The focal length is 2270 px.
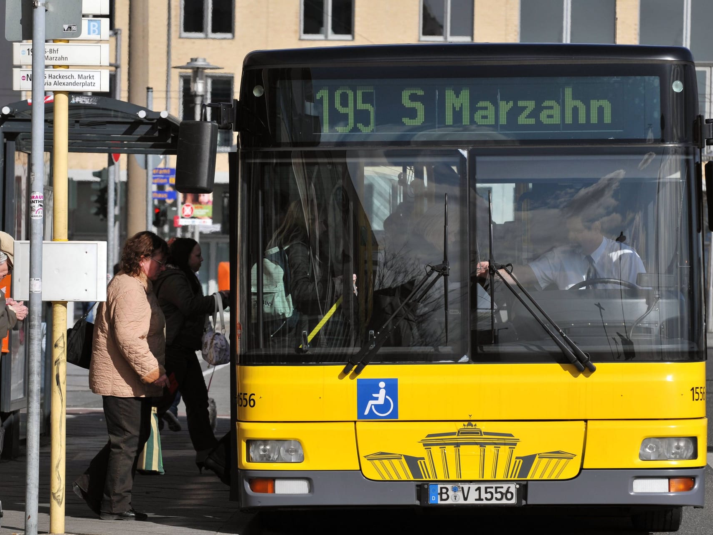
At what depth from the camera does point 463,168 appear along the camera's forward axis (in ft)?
37.6

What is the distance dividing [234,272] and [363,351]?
1.00m

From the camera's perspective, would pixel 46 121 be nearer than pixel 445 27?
Yes

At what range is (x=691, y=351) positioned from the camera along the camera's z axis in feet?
37.2

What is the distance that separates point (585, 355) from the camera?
441 inches

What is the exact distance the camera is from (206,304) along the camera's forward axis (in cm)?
1652

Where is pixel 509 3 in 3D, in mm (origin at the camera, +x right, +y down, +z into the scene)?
(4377, -7541, 64844)

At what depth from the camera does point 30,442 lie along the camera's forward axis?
11.3m

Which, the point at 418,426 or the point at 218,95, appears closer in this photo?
the point at 418,426

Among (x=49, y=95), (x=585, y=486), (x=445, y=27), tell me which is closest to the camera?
(x=585, y=486)

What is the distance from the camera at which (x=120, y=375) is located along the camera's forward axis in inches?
531

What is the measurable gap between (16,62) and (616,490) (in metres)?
3.82

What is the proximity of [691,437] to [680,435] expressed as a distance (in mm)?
80

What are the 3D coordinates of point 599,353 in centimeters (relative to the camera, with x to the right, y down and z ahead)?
(121, 43, 1125)

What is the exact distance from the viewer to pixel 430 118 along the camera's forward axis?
1161 cm

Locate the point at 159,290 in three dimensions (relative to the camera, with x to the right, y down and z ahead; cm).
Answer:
(-141, 16, 1629)

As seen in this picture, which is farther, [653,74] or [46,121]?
[46,121]

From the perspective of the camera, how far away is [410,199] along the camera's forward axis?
11459 millimetres

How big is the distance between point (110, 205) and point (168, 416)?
66.3ft

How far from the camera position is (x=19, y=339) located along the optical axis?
1893cm

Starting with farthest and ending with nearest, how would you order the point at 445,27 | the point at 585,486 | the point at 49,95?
the point at 445,27, the point at 49,95, the point at 585,486

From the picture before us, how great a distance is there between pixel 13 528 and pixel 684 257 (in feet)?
13.2

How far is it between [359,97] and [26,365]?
8.07 m
